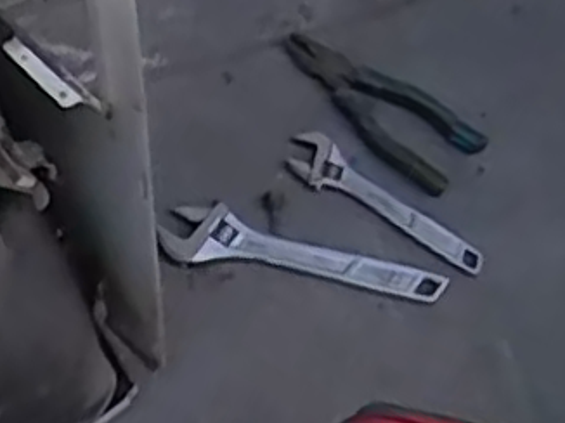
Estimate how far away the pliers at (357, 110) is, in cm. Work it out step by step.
Edges: (298, 32), (468, 156)
True span across the view ≈ 19.0 cm
Span in pixels = √((468 − 298)² + (156 − 32)²) = 210 px
Focal length ≈ 1030 px
Depth = focal length × true span ÷ span in pixels = 1030 × 19.0 ÷ 210 = 93.2 cm
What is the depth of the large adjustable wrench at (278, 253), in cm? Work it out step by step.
Edges: (158, 229), (446, 276)
True span across the view ≈ 25.0 cm
Span in pixels = √((446 − 158)² + (276 − 229)²) = 292 px
Depth = focal length × true span ÷ span in pixels = 1030 × 25.0 ÷ 292 = 88.2 cm
